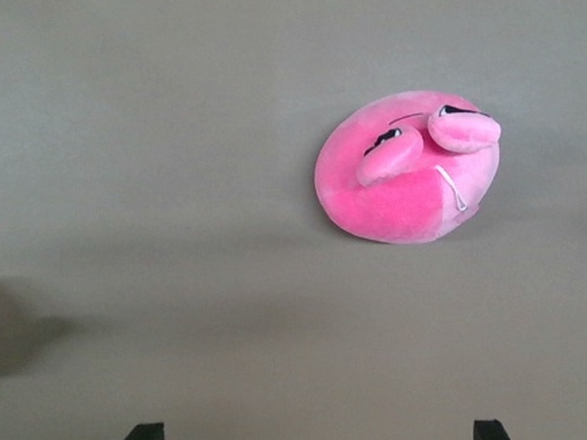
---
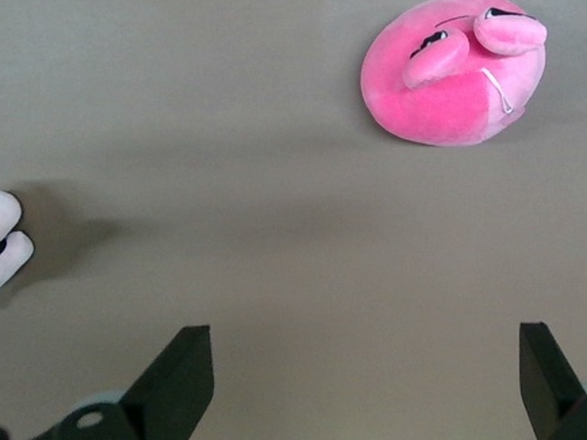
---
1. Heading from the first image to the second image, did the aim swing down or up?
down
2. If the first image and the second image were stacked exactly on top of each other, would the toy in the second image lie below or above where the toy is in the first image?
above
